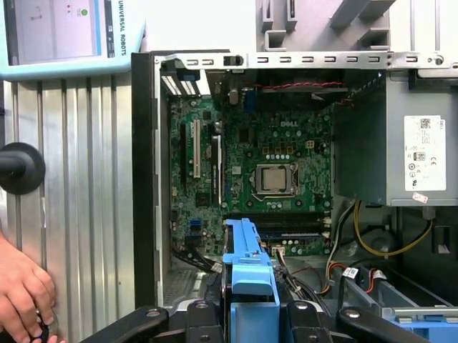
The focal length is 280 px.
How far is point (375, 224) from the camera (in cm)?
44.2
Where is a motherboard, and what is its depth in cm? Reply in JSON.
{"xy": [256, 166], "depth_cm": 42.9}
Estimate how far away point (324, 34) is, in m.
0.437
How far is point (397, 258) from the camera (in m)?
0.425
